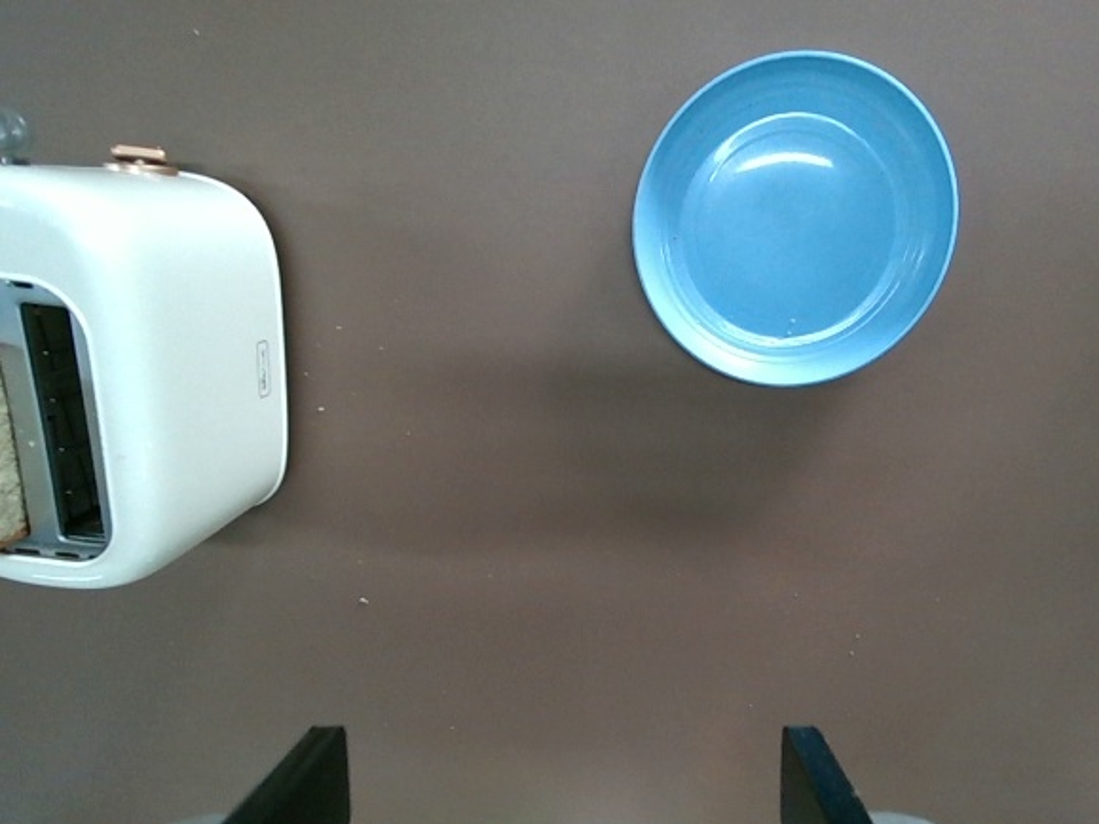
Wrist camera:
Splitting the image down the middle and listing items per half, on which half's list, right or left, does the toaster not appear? Right.
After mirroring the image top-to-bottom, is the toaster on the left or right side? Left.
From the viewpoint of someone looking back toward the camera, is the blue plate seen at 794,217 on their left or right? Left.
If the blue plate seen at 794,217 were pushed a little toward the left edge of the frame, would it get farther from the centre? No.
